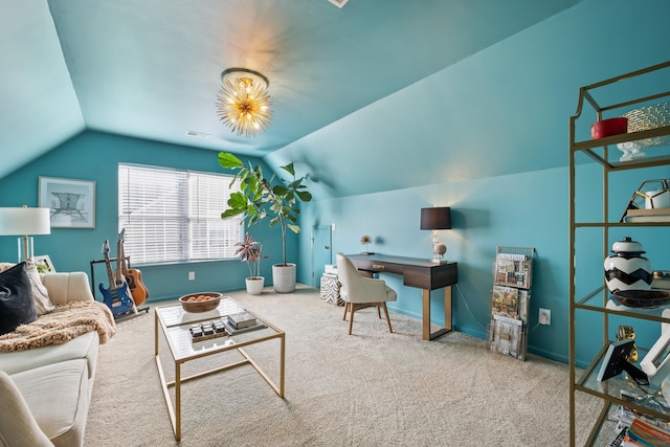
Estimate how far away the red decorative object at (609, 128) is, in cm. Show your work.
Endpoints: (590, 131), (628, 123)
Real span ≈ 14.1 cm
Span in the image = √((628 − 590)² + (131 − 123)²) = 39 px
Focal length ≈ 290 px
Distance = focal length × real span / span in the image = 290 × 14.1 / 39 = 104.8 cm
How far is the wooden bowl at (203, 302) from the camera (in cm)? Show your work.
Endpoints: (179, 301), (222, 297)
Real span ≈ 31.5 cm
Span in the image = √((222 − 179)² + (301 − 297)²) = 43 px
Distance = focal length × real span / span in the image = 290 × 31.5 / 43 = 212.4 cm
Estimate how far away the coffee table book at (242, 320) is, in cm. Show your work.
Endpoints: (227, 323), (256, 317)
Real span ≈ 20.2 cm
Span in the image = √((256 − 227)² + (323 − 317)²) = 30 px
Distance = focal length × real span / span in the image = 290 × 20.2 / 30 = 195.3 cm
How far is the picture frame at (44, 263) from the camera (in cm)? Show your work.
Endpoints: (33, 257), (56, 271)
Real span ≈ 28.9 cm
Span in the image = √((56 − 33)² + (271 − 257)²) = 27 px
Distance = focal length × real span / span in the image = 290 × 28.9 / 27 = 310.4 cm
